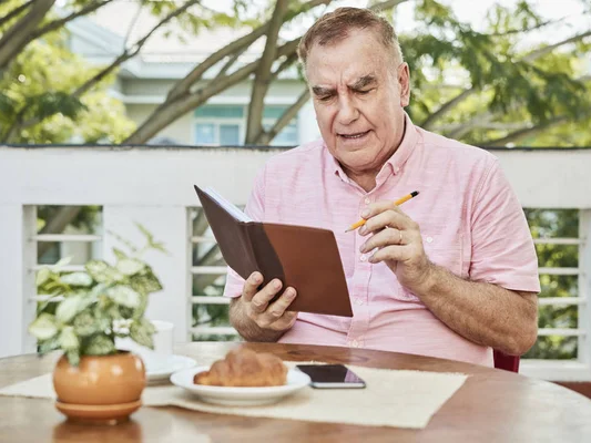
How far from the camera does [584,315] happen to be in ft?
12.8

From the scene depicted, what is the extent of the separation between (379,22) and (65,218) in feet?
10.9

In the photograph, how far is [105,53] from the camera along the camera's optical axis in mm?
15197

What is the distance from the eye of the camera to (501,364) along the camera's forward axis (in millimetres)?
2238

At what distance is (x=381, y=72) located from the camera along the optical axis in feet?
7.44

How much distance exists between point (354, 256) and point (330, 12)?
1.89ft

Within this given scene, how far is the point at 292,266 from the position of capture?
1854 millimetres

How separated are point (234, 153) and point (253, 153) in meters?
0.07

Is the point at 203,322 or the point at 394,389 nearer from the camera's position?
the point at 394,389

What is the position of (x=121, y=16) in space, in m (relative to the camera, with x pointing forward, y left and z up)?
(20.13, 3.54, 4.19)

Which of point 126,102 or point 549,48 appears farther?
point 126,102

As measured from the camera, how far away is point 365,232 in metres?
1.90

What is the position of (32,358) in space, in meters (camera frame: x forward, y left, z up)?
(1.88, 0.50, -0.26)

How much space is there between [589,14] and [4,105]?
3.43 meters

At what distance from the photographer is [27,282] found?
3.82m

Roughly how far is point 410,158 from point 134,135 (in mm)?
3331

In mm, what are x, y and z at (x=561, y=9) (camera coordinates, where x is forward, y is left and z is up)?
(5968, -1606, 1281)

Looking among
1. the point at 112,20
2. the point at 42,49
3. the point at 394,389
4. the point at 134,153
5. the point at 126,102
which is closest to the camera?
the point at 394,389

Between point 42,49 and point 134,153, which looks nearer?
point 134,153

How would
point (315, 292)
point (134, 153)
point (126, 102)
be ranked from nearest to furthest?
point (315, 292)
point (134, 153)
point (126, 102)

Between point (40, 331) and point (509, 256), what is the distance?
3.98ft

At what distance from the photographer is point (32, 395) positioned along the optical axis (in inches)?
59.2

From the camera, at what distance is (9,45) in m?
5.34
